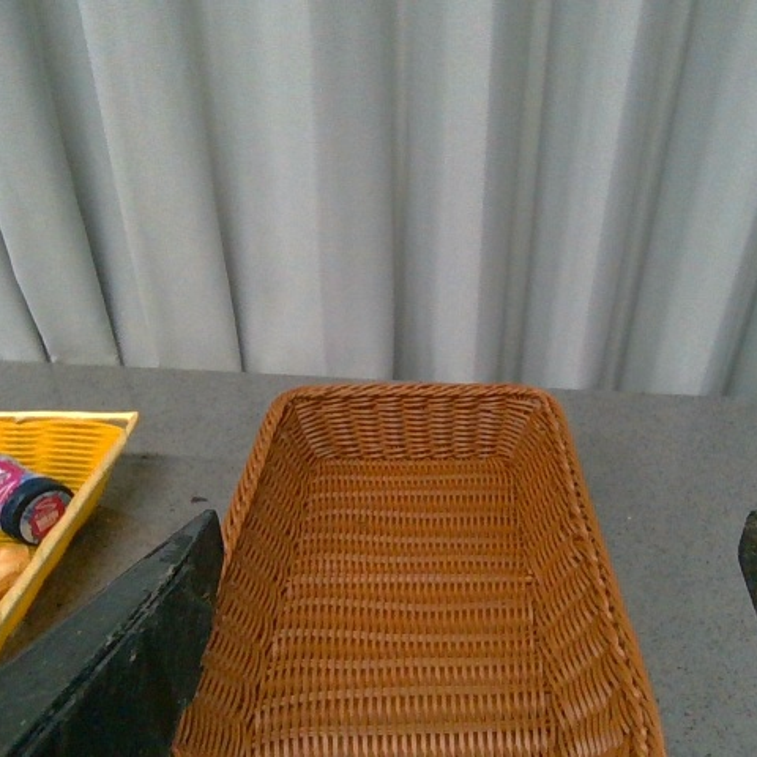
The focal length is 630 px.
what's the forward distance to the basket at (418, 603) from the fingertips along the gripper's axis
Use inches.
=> 8.4 inches.
